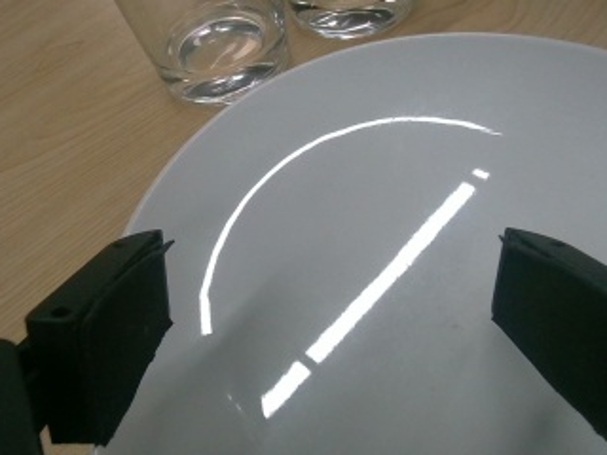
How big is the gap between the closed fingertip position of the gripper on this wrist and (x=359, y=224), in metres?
0.03

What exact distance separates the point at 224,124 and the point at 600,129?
4.97 inches

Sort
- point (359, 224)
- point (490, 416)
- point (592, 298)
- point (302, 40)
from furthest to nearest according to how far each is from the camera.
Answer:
point (302, 40)
point (359, 224)
point (490, 416)
point (592, 298)

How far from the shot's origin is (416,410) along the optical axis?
10.8 cm

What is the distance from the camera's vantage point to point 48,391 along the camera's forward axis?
61 millimetres

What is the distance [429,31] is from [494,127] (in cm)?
7.4

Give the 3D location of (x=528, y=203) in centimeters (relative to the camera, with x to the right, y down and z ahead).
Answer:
(7.2, -0.8, 13.5)

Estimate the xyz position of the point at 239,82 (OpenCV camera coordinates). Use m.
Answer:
(-0.028, -0.064, 0.180)

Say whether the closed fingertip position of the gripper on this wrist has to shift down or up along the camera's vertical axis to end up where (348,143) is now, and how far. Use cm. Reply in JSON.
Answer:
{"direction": "up", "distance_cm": 3.8}

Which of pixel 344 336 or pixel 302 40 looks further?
pixel 302 40

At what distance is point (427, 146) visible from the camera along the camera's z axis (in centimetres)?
15.0

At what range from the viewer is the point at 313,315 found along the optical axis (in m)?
0.12

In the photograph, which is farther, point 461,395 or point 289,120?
point 289,120

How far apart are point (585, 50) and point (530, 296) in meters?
0.10

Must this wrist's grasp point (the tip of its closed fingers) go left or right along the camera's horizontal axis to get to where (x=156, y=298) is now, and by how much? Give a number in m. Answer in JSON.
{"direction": "left", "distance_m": 0.037}

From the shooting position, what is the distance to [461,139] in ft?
0.49

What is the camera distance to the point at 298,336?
0.398ft

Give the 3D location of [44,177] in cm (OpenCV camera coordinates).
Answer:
(-11.7, -2.3, 17.9)

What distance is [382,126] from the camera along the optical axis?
15.6 cm

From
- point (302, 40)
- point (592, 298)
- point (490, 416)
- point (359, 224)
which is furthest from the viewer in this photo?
point (302, 40)

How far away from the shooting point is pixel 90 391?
0.06m

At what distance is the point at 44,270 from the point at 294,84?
12.0 cm

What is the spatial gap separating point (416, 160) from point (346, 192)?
0.03m

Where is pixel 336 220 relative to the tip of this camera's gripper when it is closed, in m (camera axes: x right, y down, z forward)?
(0.005, -0.009, 0.027)

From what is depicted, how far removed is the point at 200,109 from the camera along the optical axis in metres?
0.19

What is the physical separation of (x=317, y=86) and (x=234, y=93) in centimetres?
4.6
